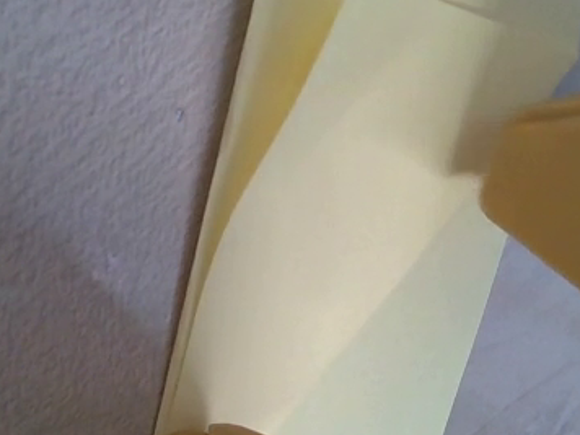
Question: how far away is pixel (463, 88) from the camera in this shot
Answer: The camera is 11.6 centimeters from pixel (463, 88).

Question: What is the true 3D distance from pixel (210, 95) to pixel (266, 108)?
Answer: The distance is about 0.9 centimeters.

Question: Is pixel (305, 341) more in the foreground than pixel (210, 95)?
Answer: No.

Question: I'm checking: pixel (266, 108) further than 4.4 centimeters from the camera?
Answer: Yes.

Question: Estimate the distance between the camera and pixel (577, 51).
Answer: Its depth is about 15.0 centimeters.

Question: Tell me: pixel (461, 80) or pixel (217, 303), which is nearer the camera?
Answer: Pretty sure it's pixel (217, 303).

Question: I need the actual distance from pixel (577, 51) to pixel (217, 303), not the on-screen one.
Answer: About 10.9 centimeters, straight-line.

Question: If I drew a straight line from pixel (463, 88) to pixel (305, 341), how long would it be?
Answer: Just about 5.2 centimeters.

